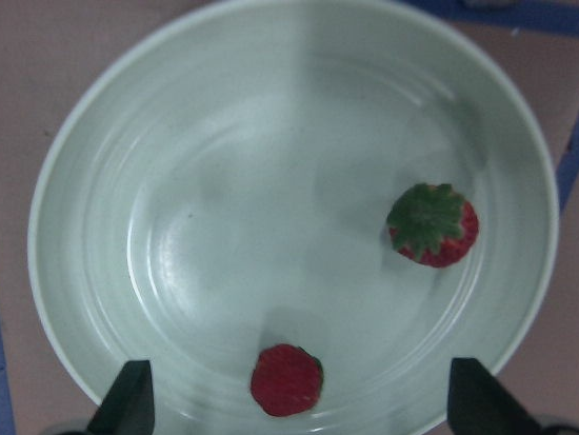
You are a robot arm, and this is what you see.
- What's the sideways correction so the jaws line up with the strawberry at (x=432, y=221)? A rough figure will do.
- It comes to 5 centimetres to the right.
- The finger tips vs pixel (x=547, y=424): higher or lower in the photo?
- The finger tips are higher in the photo.
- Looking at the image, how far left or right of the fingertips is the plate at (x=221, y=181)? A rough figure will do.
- 3 centimetres to the left, more or less.
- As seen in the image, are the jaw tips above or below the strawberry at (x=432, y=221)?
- The jaw tips appear below the strawberry at (x=432, y=221) in the image.
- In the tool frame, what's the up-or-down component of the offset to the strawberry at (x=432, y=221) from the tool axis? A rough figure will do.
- Should be 4 centimetres up.
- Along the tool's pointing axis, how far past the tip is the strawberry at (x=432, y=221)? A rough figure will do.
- 3 centimetres more.
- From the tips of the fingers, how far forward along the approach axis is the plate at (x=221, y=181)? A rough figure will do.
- Around 4 centimetres forward.
